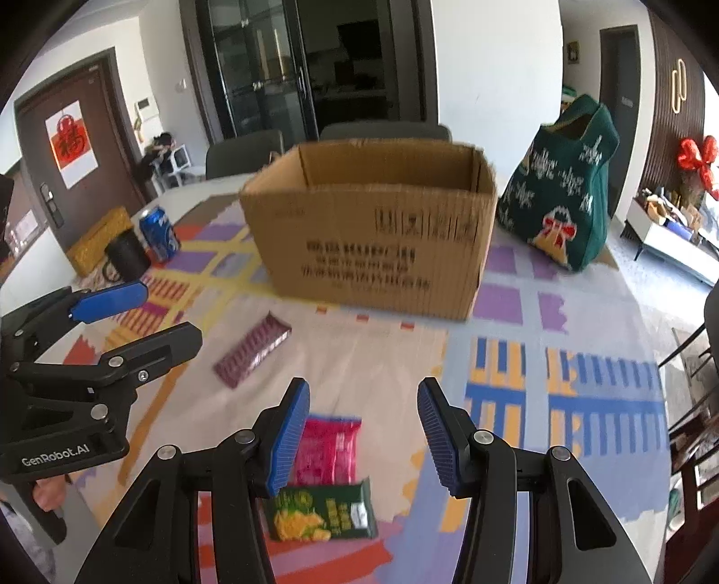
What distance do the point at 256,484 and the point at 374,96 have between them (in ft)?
11.55

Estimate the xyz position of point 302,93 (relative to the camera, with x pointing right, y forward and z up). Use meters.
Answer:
(-0.351, 1.203, 1.236)

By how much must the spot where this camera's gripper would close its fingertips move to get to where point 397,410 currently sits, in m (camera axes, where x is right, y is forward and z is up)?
(0.028, 0.102, -0.052)

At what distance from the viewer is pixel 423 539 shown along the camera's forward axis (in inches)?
6.01

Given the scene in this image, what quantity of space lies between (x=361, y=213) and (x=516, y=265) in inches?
9.76

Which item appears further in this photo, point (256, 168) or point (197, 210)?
point (256, 168)

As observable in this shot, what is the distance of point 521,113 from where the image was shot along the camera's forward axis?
2.900 ft

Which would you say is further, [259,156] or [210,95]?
[210,95]

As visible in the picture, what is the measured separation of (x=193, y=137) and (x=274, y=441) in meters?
2.29

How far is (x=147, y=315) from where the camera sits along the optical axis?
35.5 centimetres

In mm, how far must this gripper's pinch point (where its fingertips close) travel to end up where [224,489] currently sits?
85

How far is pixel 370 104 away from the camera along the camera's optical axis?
2.61m

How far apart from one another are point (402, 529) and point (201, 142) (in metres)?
2.29

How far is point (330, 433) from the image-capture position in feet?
0.68

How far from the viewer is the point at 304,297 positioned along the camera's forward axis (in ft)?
1.07

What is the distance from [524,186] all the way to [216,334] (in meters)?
0.45

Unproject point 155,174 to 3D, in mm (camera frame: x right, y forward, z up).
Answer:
(-1661, 1549, 1083)

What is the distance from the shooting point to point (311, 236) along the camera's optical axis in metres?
0.25

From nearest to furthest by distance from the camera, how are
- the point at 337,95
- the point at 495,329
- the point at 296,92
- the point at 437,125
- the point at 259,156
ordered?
the point at 495,329 → the point at 437,125 → the point at 259,156 → the point at 296,92 → the point at 337,95

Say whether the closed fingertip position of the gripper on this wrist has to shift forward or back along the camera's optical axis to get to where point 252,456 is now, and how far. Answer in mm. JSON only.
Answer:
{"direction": "back", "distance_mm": 59}

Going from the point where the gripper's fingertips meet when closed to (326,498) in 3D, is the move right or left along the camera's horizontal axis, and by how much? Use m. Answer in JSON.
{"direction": "left", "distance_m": 0.027}

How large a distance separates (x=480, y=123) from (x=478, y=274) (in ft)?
4.04

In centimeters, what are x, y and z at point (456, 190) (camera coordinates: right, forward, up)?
(11.6, 30.9, 14.9)

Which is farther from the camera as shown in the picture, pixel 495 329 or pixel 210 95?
pixel 210 95

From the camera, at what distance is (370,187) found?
19.5 cm

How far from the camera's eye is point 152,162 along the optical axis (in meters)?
1.44

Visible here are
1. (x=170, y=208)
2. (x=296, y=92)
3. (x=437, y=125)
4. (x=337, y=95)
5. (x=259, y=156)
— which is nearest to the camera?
(x=437, y=125)
